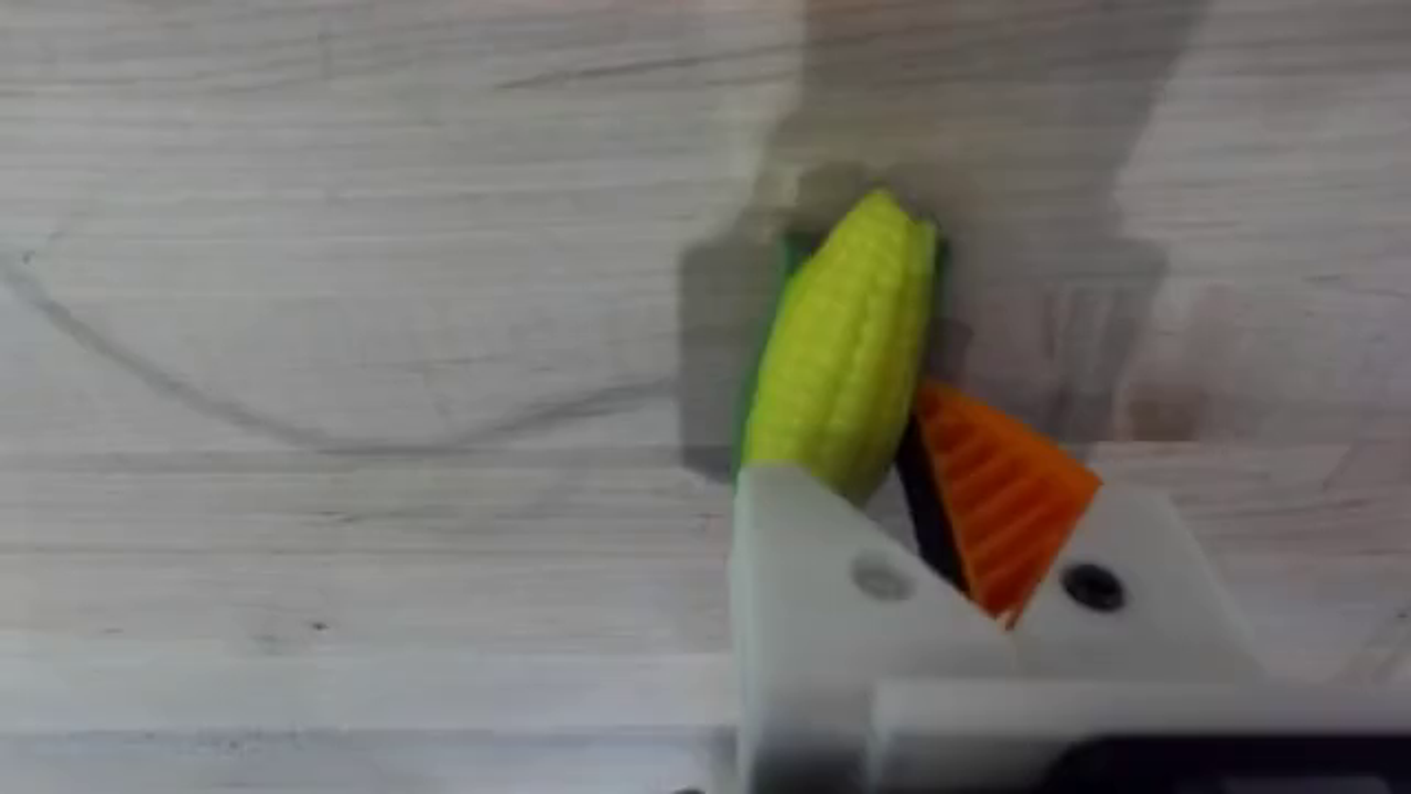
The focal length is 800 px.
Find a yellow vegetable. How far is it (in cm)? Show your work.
Position in the image: (849, 331)
Opposite edges: (775, 318), (920, 362)
Size in the image = √((920 - 775)² + (362 - 318)²) = 152 px
Physical size ≈ 3.5 cm
Depth = focal length × physical size / size in the image = 800 × 3.5 / 152 = 18.4 cm
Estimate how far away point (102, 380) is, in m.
0.204
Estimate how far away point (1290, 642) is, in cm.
24.5
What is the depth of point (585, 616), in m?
0.246
